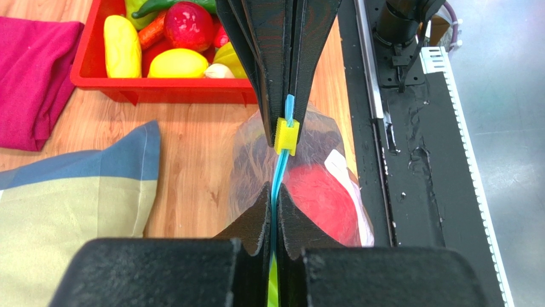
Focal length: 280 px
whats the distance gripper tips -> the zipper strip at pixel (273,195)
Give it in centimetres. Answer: 2.2 cm
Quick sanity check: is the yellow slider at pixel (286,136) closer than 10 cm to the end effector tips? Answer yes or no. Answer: yes
